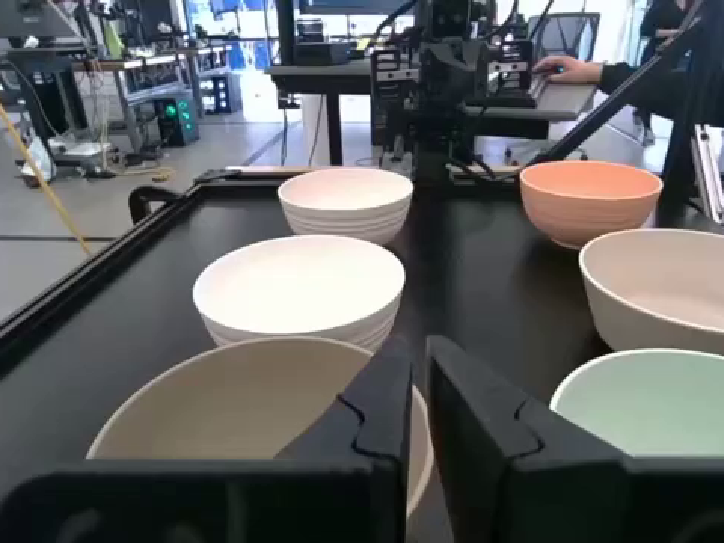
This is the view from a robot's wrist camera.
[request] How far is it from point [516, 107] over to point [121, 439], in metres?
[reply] roughly 1.052 metres
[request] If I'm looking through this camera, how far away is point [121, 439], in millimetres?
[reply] roughly 231 millimetres
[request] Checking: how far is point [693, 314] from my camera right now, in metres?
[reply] roughly 0.409 metres
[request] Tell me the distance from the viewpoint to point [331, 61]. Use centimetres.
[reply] roughly 126.3 centimetres
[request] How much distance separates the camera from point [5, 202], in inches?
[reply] roughly 143.1 inches
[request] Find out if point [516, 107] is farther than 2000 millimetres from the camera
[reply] no
